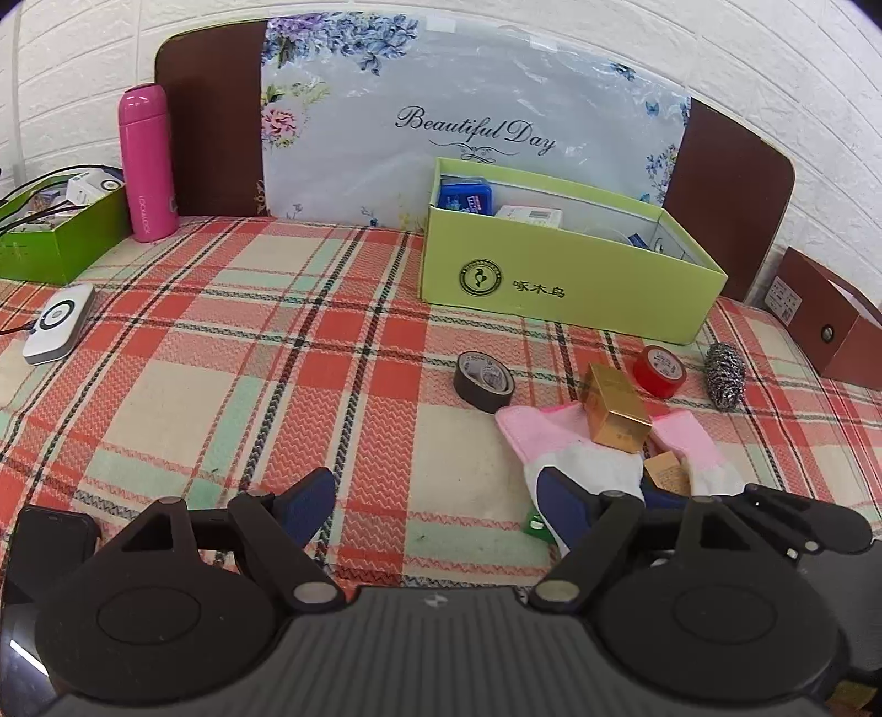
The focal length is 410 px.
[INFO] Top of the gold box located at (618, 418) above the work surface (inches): 1.8
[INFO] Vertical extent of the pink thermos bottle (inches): 6.8
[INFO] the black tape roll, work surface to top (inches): 0.7
